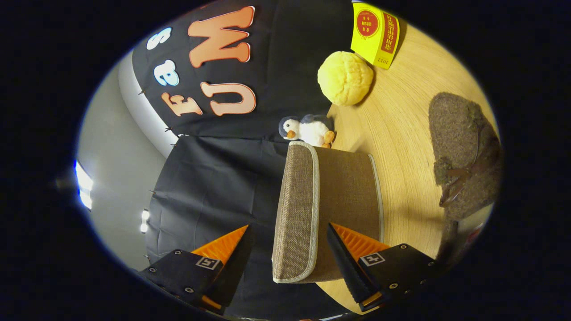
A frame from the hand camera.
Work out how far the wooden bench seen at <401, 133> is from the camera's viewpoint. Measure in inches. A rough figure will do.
7 in.
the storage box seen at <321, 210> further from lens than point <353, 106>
Nope.
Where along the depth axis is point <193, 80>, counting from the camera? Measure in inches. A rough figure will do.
20 in.
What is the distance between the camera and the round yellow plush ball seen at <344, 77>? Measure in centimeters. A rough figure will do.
24 cm.
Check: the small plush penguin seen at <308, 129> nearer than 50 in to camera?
Yep.
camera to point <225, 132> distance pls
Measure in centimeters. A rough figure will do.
103 cm.
